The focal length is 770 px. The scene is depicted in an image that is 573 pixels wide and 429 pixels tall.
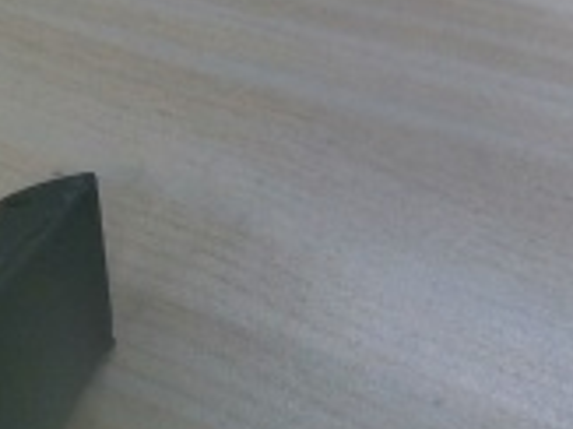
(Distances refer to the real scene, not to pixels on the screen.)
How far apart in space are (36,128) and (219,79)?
37 millimetres

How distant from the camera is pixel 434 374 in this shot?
12.4 cm

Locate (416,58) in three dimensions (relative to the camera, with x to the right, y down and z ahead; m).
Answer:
(0.026, -0.031, 0.150)

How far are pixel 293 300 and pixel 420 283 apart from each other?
0.022 m

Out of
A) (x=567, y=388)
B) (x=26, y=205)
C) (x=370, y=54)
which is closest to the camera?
(x=26, y=205)

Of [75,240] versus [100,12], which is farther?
[100,12]

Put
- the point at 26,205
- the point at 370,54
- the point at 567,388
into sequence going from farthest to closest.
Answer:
1. the point at 370,54
2. the point at 567,388
3. the point at 26,205

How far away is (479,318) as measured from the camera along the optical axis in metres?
0.127

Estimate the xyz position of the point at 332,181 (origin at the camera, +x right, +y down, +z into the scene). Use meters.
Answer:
(0.009, -0.006, 0.141)

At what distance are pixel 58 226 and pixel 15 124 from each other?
0.072 meters

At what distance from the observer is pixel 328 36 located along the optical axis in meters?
0.154

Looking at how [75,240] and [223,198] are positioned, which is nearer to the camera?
[75,240]

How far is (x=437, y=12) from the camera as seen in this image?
0.507 ft

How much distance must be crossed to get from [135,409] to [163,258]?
2.6 centimetres

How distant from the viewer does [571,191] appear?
135 millimetres

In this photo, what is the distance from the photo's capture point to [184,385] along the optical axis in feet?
0.417

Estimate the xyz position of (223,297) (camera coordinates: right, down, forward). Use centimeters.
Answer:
(-1.1, 1.4, 13.3)

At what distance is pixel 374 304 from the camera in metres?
0.130

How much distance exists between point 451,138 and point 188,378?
6.4cm

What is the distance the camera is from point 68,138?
15.0 centimetres

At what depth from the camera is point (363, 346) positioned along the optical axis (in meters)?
0.127

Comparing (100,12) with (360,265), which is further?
(100,12)

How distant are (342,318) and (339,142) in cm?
3.4
